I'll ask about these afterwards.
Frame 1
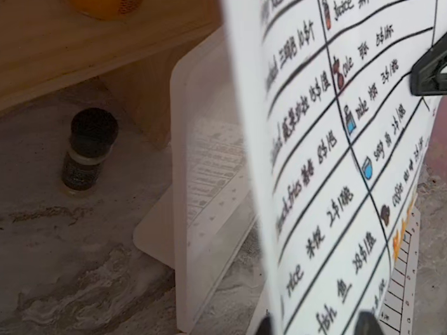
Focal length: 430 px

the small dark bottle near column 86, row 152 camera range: 46 centimetres.
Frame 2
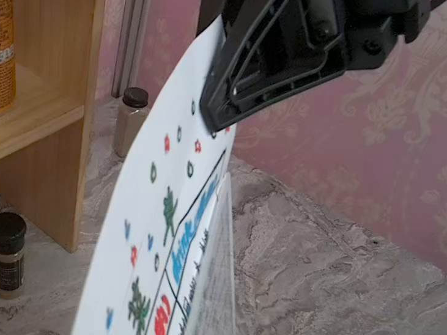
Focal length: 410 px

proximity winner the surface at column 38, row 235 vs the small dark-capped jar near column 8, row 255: The small dark-capped jar near column 8, row 255.
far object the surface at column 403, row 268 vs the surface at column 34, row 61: The surface at column 403, row 268.
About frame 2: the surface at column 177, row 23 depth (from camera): 86 centimetres.
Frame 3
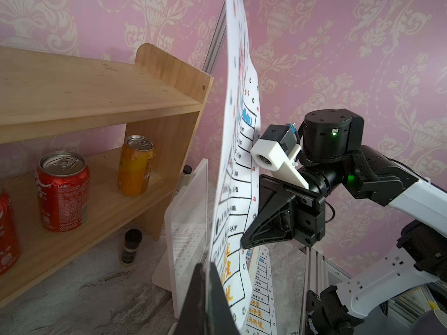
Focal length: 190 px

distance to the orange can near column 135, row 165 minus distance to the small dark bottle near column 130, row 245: -10 centimetres.
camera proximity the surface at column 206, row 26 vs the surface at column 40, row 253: The surface at column 40, row 253.
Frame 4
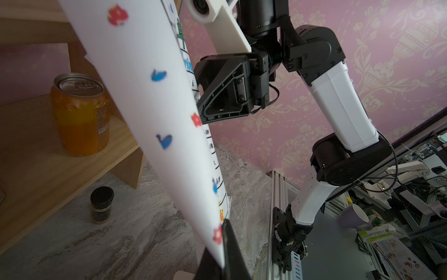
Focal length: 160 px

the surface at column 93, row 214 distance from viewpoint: 37 centimetres.
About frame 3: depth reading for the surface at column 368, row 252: 80 centimetres.
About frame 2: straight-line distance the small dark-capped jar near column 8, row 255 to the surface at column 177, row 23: 59 centimetres.
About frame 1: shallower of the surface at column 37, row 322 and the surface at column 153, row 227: The surface at column 37, row 322.
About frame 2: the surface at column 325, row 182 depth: 85 centimetres.
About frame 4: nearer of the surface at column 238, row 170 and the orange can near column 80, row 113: The orange can near column 80, row 113.
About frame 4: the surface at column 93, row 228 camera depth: 38 centimetres.
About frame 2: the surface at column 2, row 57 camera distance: 33 centimetres.
